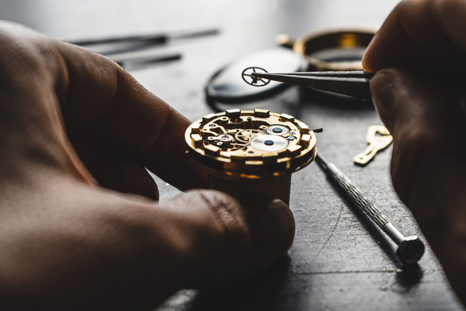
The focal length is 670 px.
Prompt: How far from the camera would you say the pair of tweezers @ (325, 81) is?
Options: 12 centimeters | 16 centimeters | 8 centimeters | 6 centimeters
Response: 16 centimeters

